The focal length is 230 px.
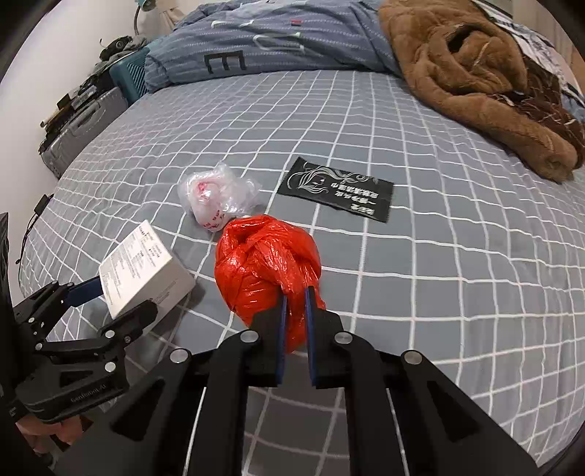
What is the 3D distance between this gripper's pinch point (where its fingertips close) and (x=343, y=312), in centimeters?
5.5

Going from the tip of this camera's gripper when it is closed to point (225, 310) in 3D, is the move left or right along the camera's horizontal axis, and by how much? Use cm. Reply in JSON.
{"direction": "left", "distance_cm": 6.3}

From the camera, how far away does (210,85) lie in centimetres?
57.6

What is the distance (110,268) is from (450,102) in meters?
0.610

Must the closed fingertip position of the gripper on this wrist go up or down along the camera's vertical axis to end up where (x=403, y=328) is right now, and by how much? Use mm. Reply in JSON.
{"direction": "down", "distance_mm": 34}

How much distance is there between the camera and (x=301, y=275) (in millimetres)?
110

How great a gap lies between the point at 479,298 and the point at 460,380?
0.078m

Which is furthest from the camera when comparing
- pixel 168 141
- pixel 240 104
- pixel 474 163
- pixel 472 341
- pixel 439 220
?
pixel 240 104

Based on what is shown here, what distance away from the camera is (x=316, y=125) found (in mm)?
335

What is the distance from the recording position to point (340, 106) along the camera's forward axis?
0.381m

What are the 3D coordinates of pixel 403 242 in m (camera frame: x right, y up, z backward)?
(0.098, -0.003, -0.195)

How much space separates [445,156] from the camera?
27.1 cm

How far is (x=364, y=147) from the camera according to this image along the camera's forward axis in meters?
0.287

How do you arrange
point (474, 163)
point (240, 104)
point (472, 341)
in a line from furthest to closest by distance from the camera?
point (240, 104), point (474, 163), point (472, 341)

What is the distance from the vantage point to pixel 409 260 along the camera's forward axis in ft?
0.606

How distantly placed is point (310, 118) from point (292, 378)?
376 mm

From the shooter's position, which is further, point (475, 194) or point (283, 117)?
point (283, 117)

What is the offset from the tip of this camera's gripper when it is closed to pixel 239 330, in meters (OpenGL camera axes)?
(-0.048, -0.037, -0.037)

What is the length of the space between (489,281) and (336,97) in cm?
43.6

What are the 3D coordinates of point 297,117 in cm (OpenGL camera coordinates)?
(-0.2, 21.5, -36.0)

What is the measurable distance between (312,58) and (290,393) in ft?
2.458

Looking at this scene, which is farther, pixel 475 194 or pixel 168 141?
pixel 168 141

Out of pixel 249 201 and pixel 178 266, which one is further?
pixel 249 201

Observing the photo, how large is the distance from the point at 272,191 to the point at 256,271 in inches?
5.89

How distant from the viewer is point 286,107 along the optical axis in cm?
39.4

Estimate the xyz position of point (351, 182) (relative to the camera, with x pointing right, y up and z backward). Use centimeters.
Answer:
(5.9, 6.2, -23.9)

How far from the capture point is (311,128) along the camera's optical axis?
329 mm
